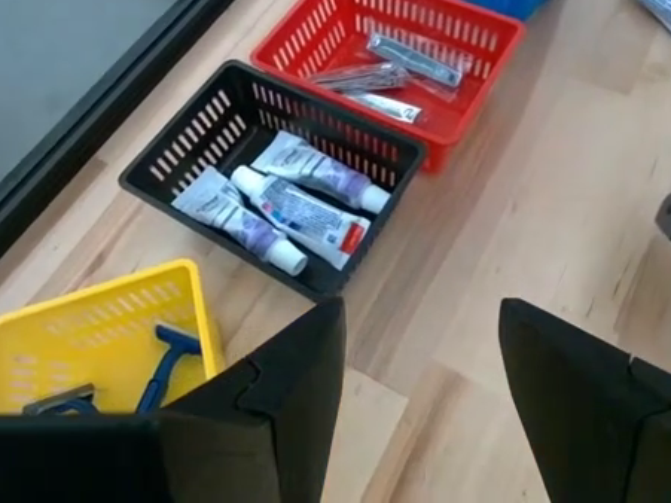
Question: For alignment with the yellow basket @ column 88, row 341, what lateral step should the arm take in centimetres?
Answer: 18.1cm left.

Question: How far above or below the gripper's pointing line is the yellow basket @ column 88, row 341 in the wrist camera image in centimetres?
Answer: 9.5cm down.

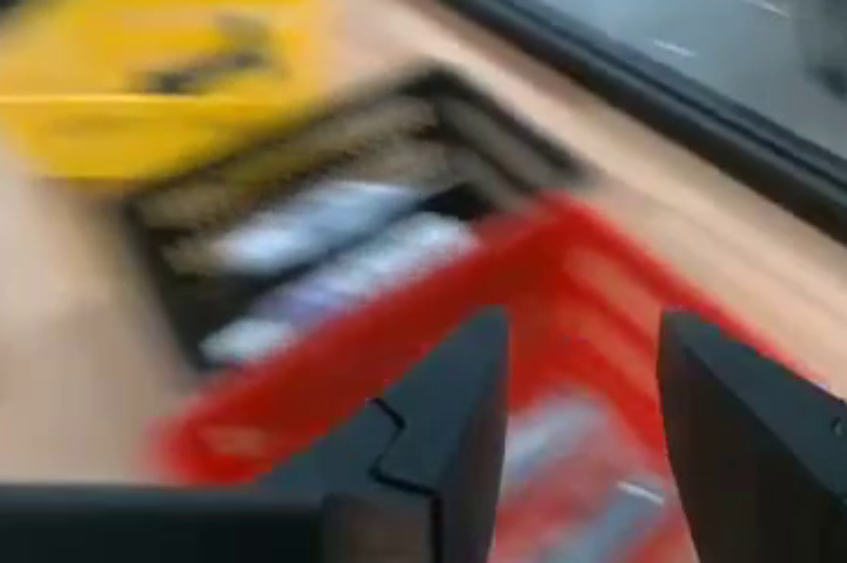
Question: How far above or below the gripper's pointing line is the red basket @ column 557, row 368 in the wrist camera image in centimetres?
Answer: 9.5cm down.

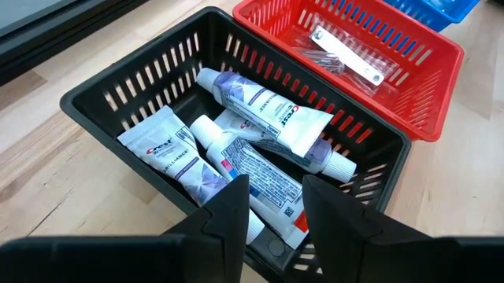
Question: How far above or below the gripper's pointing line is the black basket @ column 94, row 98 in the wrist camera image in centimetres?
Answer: 3.3cm up.

